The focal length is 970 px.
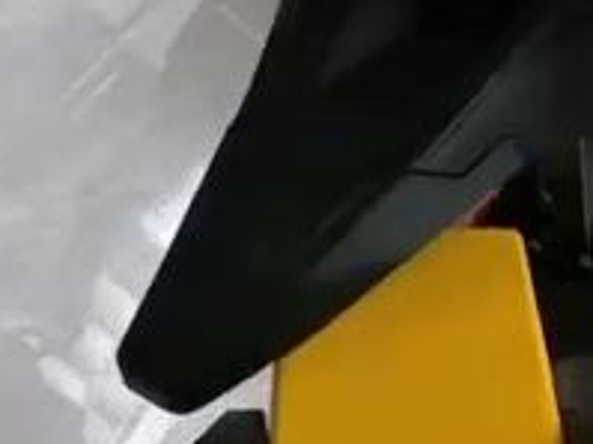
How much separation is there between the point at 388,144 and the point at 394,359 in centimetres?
2.6

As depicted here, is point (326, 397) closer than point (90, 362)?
Yes

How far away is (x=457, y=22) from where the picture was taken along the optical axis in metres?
0.133

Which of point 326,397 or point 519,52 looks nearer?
point 326,397

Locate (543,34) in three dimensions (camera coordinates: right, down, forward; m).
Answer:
(0.031, -0.023, 0.123)

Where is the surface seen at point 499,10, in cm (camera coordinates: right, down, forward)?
(2.6, -2.7, 13.0)

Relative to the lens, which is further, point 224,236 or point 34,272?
point 34,272

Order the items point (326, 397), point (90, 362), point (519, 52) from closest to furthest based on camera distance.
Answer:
point (326, 397), point (519, 52), point (90, 362)

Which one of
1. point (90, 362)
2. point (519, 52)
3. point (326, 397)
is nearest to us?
point (326, 397)

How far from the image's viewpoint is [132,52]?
0.396 m

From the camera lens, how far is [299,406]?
0.101 m

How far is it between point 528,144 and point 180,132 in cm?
27.7

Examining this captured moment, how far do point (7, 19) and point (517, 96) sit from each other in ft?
0.918

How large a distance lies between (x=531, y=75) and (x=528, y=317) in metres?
0.032

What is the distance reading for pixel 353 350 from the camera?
105mm

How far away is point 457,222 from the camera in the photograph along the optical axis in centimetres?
12.1

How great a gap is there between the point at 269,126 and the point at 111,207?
0.229 m

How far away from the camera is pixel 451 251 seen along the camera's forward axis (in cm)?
11.5

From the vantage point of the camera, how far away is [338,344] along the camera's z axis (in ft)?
0.344

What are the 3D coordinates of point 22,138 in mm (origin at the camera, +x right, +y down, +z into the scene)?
(-93, -28, 333)

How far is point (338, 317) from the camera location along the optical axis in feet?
0.356

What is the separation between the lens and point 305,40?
0.131 meters

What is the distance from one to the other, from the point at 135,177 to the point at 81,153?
0.071 ft
